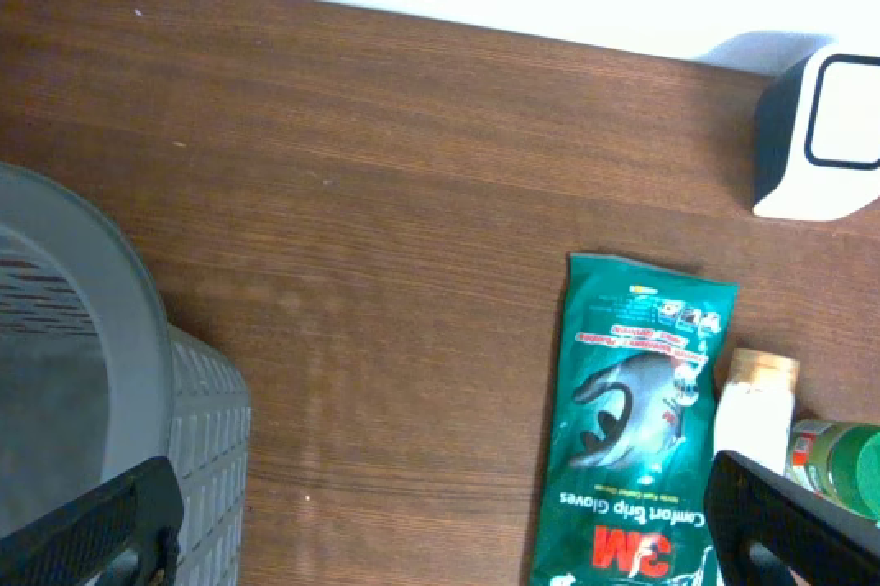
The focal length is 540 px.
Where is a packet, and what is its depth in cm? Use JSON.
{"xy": [621, 531], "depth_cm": 40.5}
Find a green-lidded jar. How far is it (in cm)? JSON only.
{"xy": [866, 465], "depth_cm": 36.5}
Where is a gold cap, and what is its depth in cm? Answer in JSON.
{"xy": [760, 368], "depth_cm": 41.4}
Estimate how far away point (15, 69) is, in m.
0.449
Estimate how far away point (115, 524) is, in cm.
7.6
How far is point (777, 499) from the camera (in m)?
0.078
